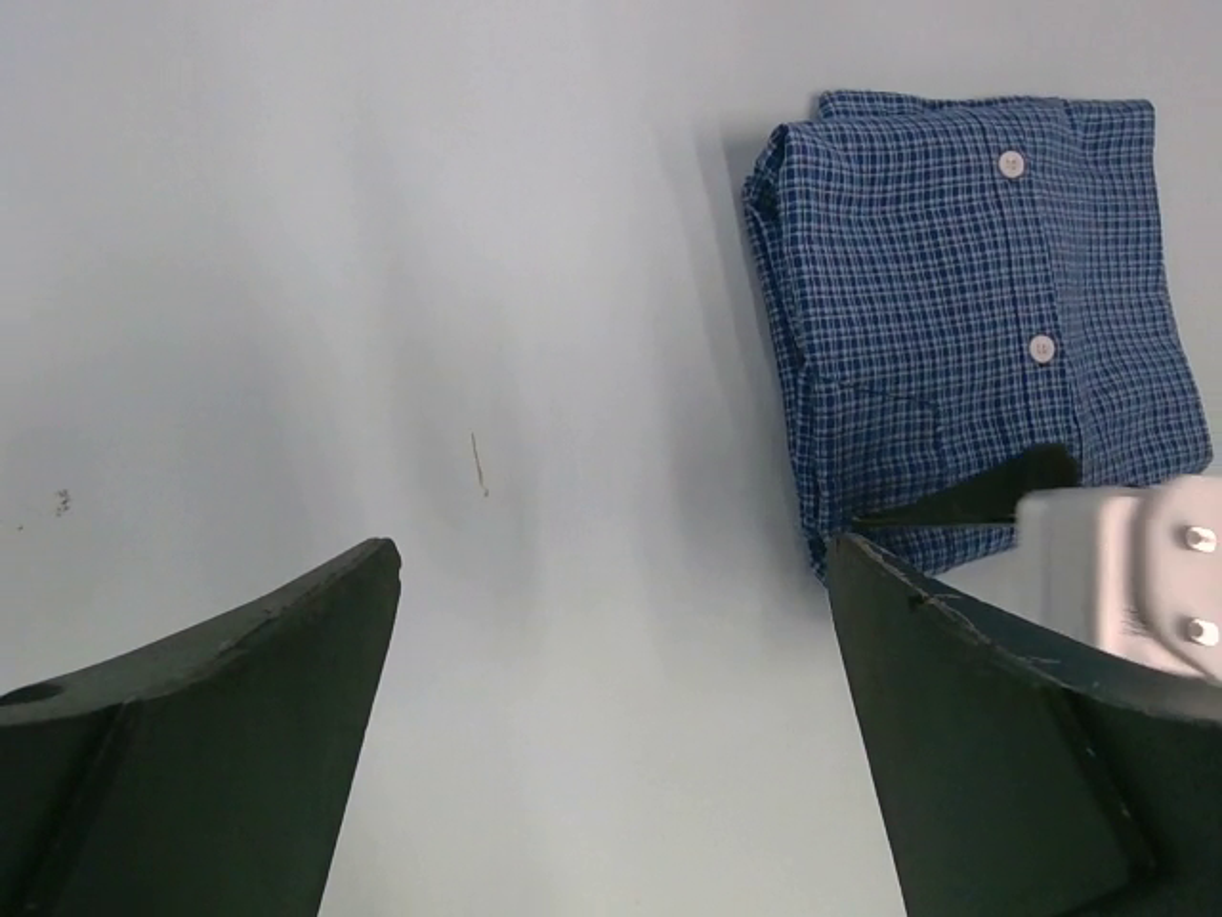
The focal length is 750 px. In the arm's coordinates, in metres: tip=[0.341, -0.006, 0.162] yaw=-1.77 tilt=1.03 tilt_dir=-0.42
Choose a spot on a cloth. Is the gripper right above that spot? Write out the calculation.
Cloth: at (961, 253)
Spot straight below the gripper: (482, 543)
Error right in the image: about 0.213 m
Error up in the image: about 0.129 m
Image right, in the arm's axes = (cos(yaw), sin(yaw)) = (cos(-1.77), sin(-1.77)) = (-0.198, -0.980)
Image up, in the arm's axes = (-sin(yaw), cos(yaw)) = (0.980, -0.198)
Move = error right * image right + error up * image up = 0.213 * (-0.198, -0.980) + 0.129 * (0.980, -0.198) = (0.084, -0.234) m
Goal = tip + move = (0.341, -0.006) + (0.084, -0.234) = (0.425, -0.240) m
Length of the move = sqrt(0.084^2 + (-0.234)^2) = 0.249 m
Lined up (within 0.02 m)? 0.249 >= 0.02, so no
